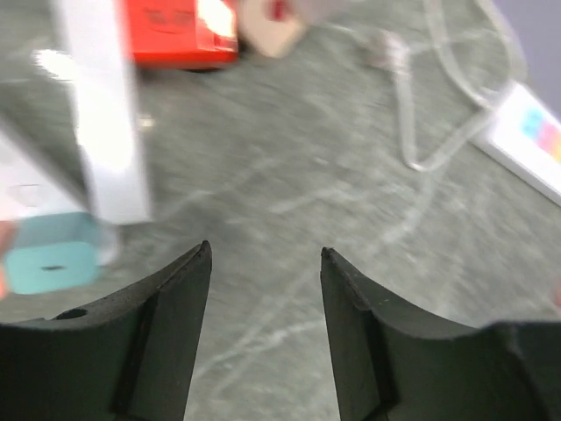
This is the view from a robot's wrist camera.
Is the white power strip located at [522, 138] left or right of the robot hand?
right
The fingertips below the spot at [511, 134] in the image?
yes
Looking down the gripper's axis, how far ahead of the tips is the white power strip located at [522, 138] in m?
roughly 0.254m
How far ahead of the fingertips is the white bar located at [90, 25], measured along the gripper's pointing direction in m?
roughly 0.107m
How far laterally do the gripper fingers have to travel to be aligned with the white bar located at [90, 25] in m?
left: 0.095m
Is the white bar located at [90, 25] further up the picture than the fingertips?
yes
